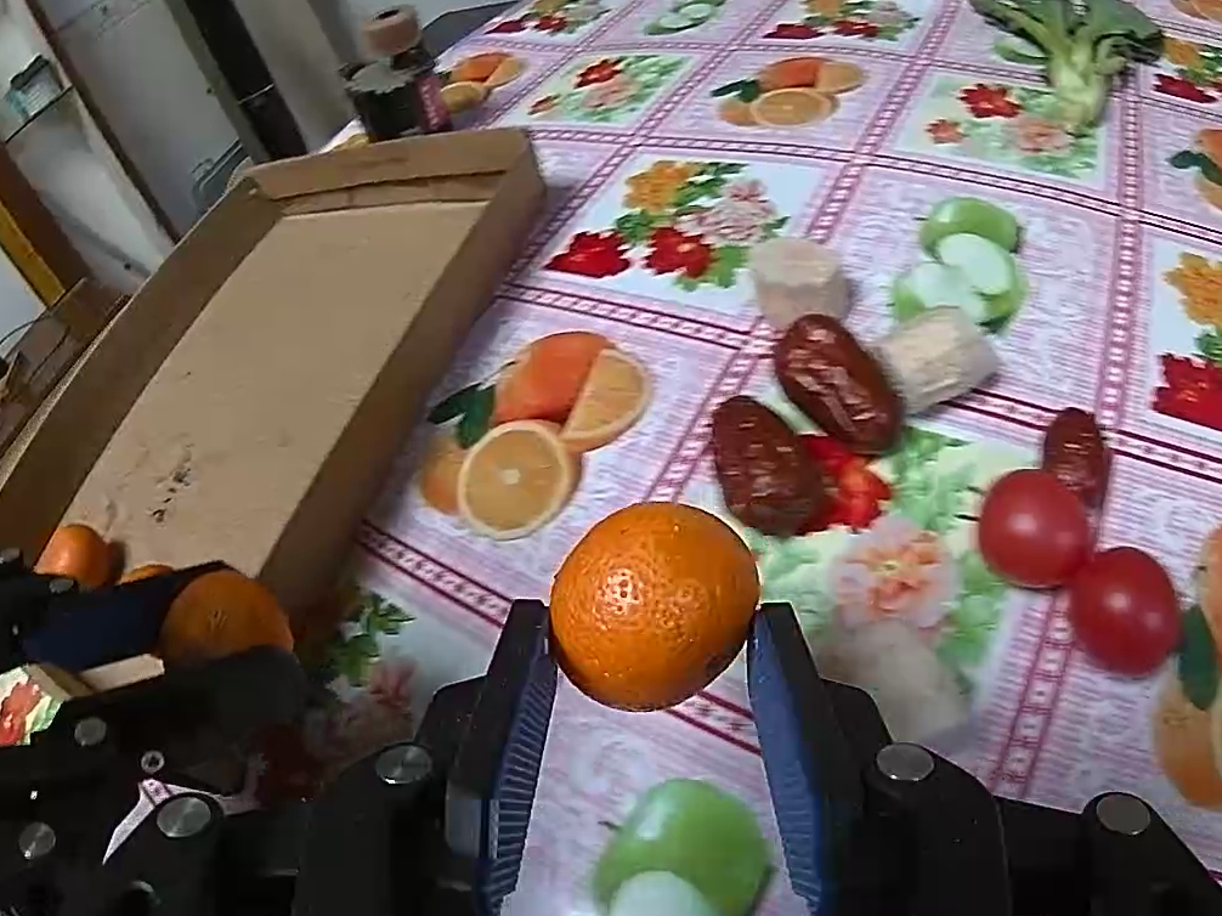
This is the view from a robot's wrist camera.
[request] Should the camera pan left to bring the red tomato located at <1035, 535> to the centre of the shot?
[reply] no
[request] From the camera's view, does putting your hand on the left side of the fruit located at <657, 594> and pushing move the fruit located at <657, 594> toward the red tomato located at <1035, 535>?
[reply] yes
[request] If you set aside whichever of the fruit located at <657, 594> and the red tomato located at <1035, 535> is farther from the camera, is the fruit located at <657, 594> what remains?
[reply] yes
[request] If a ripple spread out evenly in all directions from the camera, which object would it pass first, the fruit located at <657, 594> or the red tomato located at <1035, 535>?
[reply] the fruit
